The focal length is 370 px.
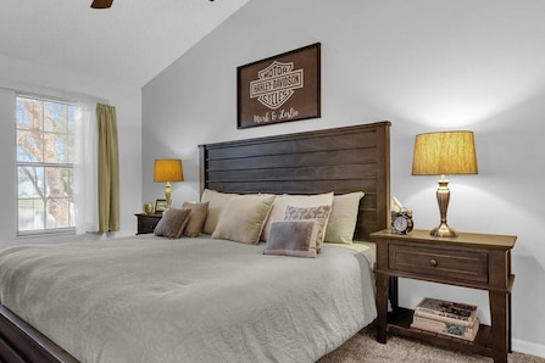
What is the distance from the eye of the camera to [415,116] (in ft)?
9.64

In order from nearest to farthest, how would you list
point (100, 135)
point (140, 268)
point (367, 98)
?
point (140, 268)
point (367, 98)
point (100, 135)

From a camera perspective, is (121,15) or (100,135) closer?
(121,15)

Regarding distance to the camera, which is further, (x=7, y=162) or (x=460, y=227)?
(x=7, y=162)

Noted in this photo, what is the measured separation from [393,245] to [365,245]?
364mm

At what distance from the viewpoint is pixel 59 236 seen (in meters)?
4.27

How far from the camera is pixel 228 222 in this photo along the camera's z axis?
299 centimetres

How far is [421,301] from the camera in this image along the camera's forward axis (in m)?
2.84

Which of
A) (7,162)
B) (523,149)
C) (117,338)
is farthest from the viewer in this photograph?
(7,162)

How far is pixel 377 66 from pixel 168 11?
2158 mm

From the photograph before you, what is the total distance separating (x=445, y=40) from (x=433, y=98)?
0.40m

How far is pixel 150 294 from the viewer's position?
1438 millimetres

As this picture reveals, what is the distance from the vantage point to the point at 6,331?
1854 millimetres

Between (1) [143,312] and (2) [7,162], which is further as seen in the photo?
(2) [7,162]

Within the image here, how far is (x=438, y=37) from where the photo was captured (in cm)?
284

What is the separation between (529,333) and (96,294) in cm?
264

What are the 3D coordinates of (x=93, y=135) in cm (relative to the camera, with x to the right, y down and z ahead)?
(-225, -57, 446)

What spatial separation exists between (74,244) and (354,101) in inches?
97.8

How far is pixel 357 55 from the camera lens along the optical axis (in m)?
3.20

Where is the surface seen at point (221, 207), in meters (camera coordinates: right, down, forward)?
(-0.49, 0.25, 3.43)

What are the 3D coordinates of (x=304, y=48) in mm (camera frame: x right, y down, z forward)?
(271, -1207, 3455)

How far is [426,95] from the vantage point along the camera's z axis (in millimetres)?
2896

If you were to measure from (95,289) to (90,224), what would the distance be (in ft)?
10.8
